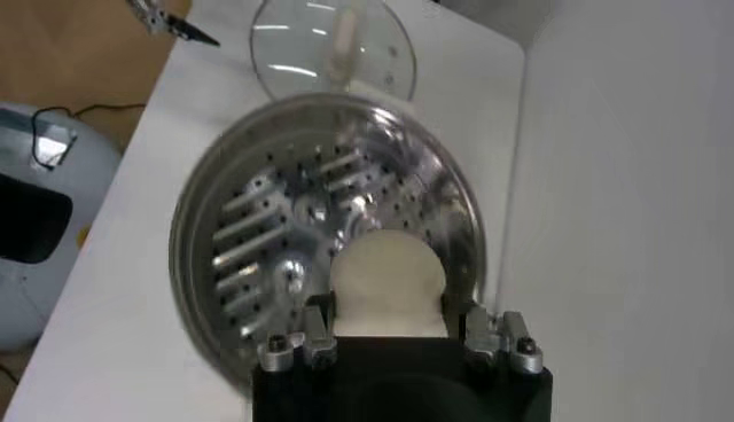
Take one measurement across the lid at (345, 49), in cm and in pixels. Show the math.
Actual size ~ 27.6 cm
Opposite edges: (251, 49), (412, 49)
Apparent size = 412 - 251 = 161 px
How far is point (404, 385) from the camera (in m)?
0.132
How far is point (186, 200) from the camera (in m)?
0.312
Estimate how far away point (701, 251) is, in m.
0.355
